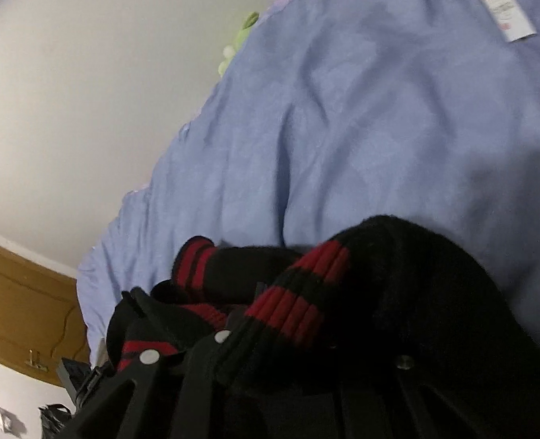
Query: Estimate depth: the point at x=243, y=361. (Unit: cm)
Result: ~6 cm
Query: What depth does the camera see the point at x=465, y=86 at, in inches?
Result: ~3 in
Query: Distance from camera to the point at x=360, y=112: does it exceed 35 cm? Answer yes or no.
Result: No
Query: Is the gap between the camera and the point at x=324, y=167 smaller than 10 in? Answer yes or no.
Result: Yes
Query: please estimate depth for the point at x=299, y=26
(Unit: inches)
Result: ~9 in
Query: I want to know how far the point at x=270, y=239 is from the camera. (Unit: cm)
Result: ~18 cm
